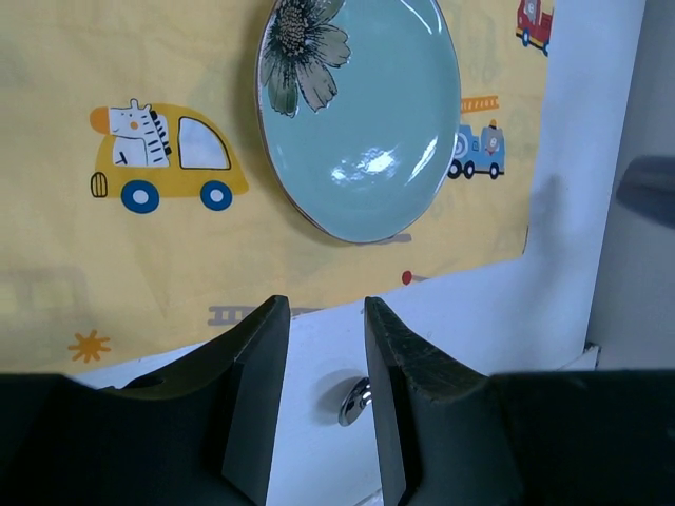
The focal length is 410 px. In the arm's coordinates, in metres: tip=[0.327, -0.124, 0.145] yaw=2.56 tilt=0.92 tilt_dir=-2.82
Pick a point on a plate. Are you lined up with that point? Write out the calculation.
Plate: pixel (360, 99)
Spot straight below the gripper: (192, 251)
Error right in the image ≈ 0.129 m
Error up in the image ≈ 0.098 m
Image right, in the arm's axes = (cos(yaw), sin(yaw)) = (cos(2.56), sin(2.56)) = (-0.836, 0.549)
Image up, in the arm's axes = (-sin(yaw), cos(yaw)) = (-0.549, -0.836)
Move = error right * image right + error up * image up = 0.129 * (-0.836, 0.549) + 0.098 * (-0.549, -0.836) = (-0.162, -0.011) m
Target = tip + move = (0.327, -0.124) + (-0.162, -0.011) = (0.165, -0.135) m
Length of the move = sqrt((-0.162)^2 + (-0.011)^2) = 0.162 m
Lined up (within 0.02 m)? 0.162 >= 0.02, so no
